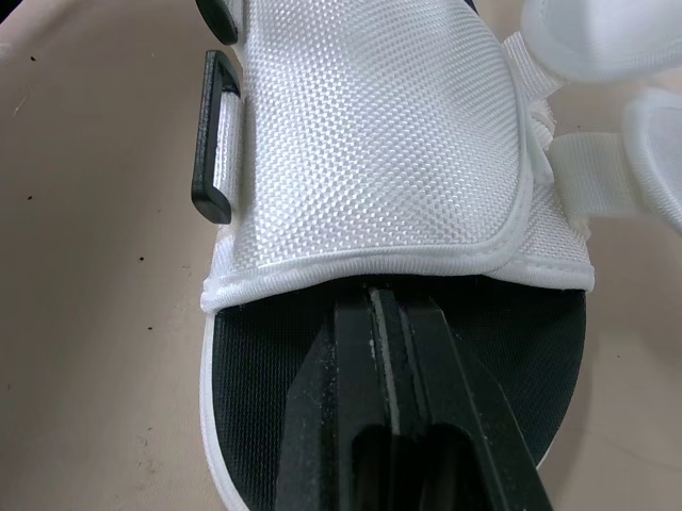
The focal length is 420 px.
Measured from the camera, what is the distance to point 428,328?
0.073 metres

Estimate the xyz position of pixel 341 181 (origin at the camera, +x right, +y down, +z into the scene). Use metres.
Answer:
(0.000, -0.015, 0.083)

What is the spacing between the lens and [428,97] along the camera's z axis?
99mm

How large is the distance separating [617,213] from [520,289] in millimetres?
32

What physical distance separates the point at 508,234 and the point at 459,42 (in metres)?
0.057

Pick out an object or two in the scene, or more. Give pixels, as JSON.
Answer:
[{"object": "wide white toe band", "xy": [373, 137]}]

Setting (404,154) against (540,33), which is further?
(540,33)

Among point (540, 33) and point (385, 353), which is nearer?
point (385, 353)

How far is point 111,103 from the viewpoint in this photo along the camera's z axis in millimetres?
158

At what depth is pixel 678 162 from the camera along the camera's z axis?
0.104m

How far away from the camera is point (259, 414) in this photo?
0.089 m

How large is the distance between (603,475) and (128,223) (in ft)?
0.522

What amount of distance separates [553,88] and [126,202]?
0.465 feet

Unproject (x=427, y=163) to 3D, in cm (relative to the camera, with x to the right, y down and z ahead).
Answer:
(1.9, -2.0, 8.8)

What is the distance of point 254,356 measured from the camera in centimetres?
9.4

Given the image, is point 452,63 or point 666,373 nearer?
point 452,63

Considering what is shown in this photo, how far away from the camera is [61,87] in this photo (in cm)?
16.0

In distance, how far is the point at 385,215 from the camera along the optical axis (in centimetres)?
8.1
